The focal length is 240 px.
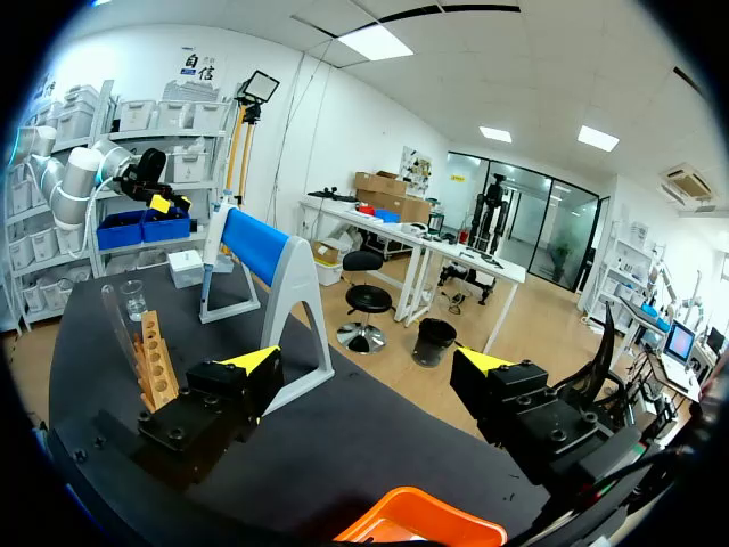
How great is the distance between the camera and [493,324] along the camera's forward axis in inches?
89.93

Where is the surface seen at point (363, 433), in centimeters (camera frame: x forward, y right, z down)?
(30.8, -0.8, 25.9)

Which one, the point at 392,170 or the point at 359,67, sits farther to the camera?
the point at 392,170

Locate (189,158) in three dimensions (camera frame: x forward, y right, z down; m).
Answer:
(1.248, -1.303, -0.779)

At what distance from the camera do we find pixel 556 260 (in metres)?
4.156

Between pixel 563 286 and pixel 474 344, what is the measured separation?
406.5cm

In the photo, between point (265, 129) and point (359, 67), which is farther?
point (359, 67)

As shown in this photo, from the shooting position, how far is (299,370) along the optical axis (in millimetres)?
411

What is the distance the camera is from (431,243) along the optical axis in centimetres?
178.3

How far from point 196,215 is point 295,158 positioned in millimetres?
1337

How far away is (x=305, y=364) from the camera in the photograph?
17.02 inches

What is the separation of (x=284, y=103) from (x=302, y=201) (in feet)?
3.988

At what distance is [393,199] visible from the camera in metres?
3.254

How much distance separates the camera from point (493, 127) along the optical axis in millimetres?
3369

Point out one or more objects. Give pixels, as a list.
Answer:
- test tube (116,323)
- orange tray (420,524)

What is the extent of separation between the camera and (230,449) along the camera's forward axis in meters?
0.221

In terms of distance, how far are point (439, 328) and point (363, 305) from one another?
22.78 inches

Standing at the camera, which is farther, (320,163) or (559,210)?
(559,210)
